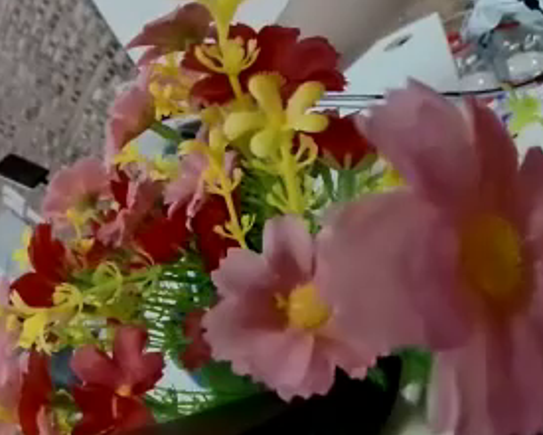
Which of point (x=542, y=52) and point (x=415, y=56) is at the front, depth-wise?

point (x=415, y=56)

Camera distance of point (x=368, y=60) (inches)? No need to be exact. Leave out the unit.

22

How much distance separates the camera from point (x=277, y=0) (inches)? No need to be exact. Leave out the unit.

42

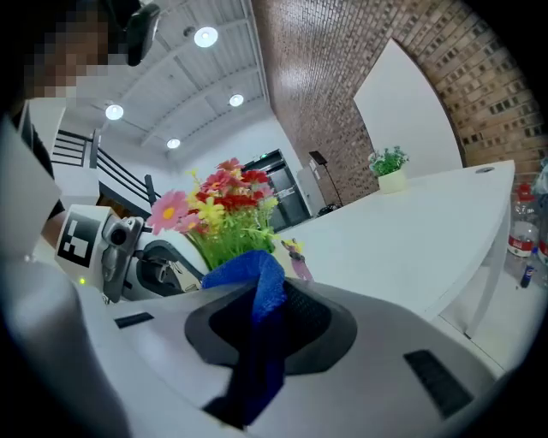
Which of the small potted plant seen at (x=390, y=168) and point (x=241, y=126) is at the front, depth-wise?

small potted plant seen at (x=390, y=168)

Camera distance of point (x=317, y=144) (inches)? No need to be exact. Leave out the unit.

111

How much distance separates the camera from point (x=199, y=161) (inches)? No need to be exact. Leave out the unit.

199

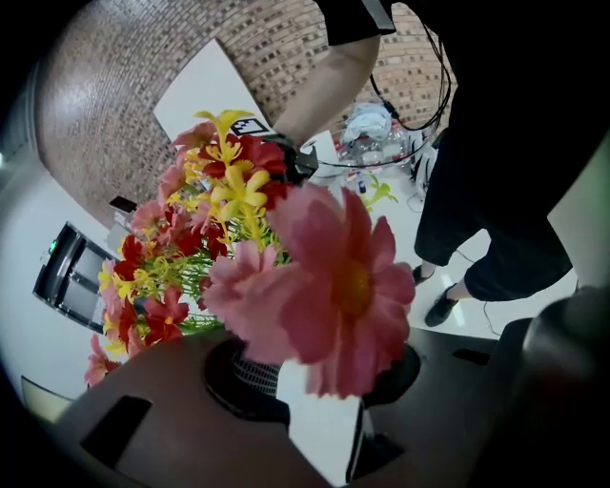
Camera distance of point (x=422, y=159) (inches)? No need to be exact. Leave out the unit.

29

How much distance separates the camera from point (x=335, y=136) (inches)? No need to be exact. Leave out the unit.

43

